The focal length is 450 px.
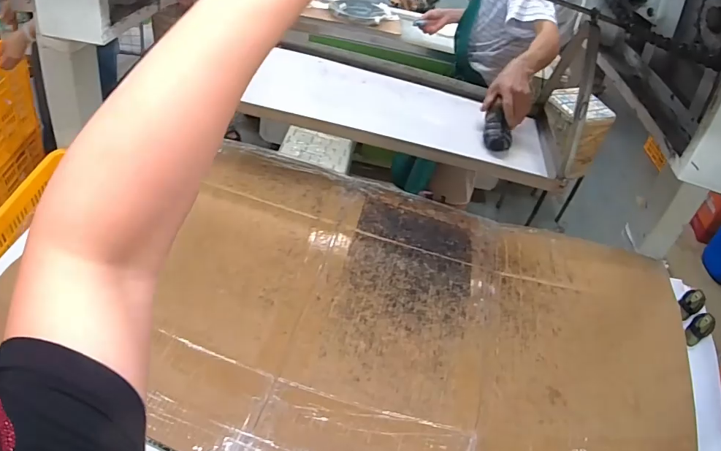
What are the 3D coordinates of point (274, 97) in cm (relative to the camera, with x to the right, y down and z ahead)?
(-17.6, -26.6, 90.1)

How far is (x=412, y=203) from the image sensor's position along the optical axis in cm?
95.8

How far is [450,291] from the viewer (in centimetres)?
80.3

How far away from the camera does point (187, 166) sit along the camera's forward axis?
23.2 cm

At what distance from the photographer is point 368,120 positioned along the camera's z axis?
35.06 inches

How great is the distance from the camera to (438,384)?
66.3 centimetres

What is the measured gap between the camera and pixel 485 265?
2.842 ft

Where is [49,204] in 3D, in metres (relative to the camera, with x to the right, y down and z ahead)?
(-0.157, -0.005, 0.191)

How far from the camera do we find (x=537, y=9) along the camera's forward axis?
105.9 cm

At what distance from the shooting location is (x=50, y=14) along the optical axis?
448 millimetres

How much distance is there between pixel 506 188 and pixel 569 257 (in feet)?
5.428

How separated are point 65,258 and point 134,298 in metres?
0.047

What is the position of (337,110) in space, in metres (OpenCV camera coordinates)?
(-0.045, -0.233, 0.899)

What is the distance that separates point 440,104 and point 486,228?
295mm

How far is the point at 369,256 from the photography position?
0.815 meters
